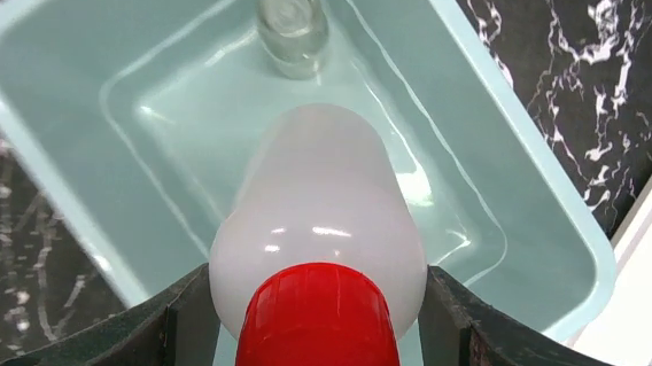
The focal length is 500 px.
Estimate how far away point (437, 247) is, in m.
0.387
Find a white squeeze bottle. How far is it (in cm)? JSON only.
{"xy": [315, 257], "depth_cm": 11.3}
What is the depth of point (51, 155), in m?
0.238
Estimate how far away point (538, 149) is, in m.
0.244
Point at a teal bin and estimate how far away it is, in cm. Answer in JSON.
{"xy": [132, 92], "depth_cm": 35.0}
